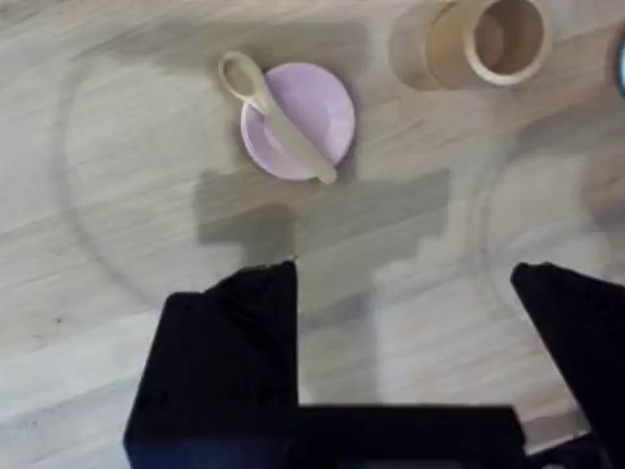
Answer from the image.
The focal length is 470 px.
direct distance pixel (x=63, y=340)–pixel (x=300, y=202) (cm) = 20.9
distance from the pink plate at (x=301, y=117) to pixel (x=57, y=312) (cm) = 23.0
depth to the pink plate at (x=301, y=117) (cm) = 33.3
